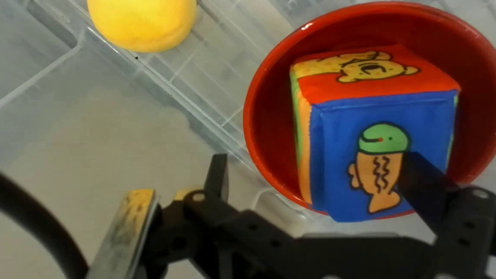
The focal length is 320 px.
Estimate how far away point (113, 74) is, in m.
0.266
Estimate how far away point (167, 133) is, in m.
0.271
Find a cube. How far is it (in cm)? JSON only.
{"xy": [374, 95], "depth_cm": 14.0}
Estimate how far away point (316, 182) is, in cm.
16.6
